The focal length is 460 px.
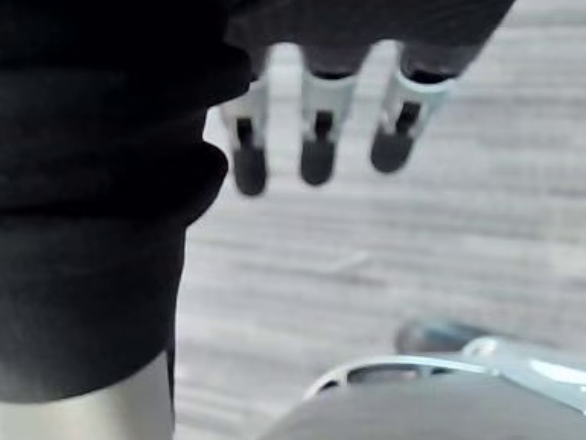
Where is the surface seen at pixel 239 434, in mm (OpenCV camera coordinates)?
(-69, 276, 585)

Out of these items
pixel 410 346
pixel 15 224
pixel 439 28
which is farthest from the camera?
pixel 410 346

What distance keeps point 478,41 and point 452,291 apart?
19.18 inches

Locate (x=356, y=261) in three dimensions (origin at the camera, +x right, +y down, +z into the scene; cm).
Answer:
(8.2, 5.3, 59.1)

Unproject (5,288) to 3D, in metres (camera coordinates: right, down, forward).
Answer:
(-0.033, 0.008, 0.053)

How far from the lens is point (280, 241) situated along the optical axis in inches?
24.58

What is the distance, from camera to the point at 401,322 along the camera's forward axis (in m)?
0.560

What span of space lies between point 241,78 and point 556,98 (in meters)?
0.619

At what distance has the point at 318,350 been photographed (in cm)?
57.9

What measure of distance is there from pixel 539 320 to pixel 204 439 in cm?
43.8

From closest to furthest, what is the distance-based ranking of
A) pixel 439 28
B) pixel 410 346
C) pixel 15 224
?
pixel 15 224 < pixel 439 28 < pixel 410 346

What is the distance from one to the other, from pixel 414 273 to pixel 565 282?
16.5 cm

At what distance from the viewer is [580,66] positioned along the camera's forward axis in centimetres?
57.3

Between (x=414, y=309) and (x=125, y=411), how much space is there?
20.76 inches

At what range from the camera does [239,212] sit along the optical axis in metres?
0.650

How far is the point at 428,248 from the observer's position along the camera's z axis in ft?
1.872

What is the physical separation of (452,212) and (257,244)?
257 mm

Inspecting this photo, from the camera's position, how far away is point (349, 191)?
614mm

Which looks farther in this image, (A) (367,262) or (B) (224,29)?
(A) (367,262)

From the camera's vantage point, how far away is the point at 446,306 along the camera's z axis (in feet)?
1.805

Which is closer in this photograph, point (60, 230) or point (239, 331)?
point (60, 230)

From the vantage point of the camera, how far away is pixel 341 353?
0.572m
